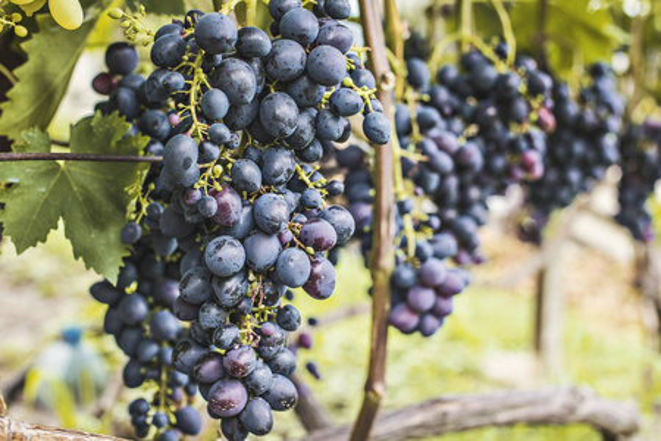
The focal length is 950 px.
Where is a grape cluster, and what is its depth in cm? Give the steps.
Location: (451, 172)
Opposite edges: (392, 322), (501, 46)
Apparent size = √((501 - 392)² + (322 - 46)²) = 297 px
Real size ≈ 19.8 cm
Distance from the camera = focal length · real size / apparent size = 950 · 19.8 / 297 = 63.3 cm
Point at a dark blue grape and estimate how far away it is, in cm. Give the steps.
Location: (235, 81)
Opposite edges: (221, 63), (253, 97)
Apparent size = √((253 - 221)² + (97 - 63)²) = 47 px
Real size ≈ 2.1 cm
Distance from the camera = focal length · real size / apparent size = 950 · 2.1 / 47 = 42.4 cm
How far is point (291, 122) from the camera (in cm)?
43.3
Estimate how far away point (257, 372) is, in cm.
44.5
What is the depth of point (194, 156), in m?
0.43
